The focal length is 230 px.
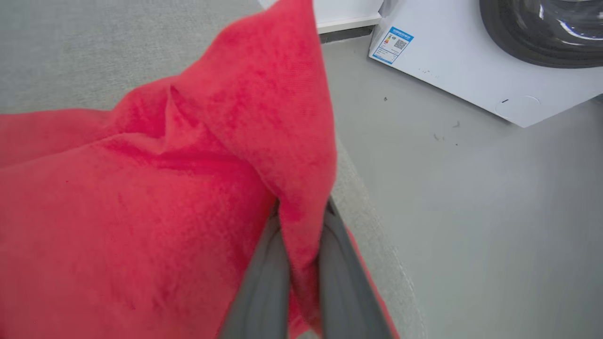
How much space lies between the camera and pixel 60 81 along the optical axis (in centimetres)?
15.4

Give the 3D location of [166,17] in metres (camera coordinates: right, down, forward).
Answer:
(-0.123, -0.137, 0.206)

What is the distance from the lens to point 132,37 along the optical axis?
18.5cm

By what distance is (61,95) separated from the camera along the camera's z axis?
0.494ft

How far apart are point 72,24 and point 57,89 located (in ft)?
0.23

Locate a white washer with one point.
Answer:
[471, 61]

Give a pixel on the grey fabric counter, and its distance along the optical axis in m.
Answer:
(94,46), 0.172 m

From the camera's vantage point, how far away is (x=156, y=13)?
0.20m

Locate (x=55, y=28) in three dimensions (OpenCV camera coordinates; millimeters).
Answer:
(-196, -110, 172)

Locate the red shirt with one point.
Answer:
[142,212]

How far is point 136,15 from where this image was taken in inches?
7.77

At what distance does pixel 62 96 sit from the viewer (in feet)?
0.49

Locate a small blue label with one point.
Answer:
[392,44]

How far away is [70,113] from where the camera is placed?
0.14m

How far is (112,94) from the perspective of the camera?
160 millimetres

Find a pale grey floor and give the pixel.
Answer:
(471, 212)
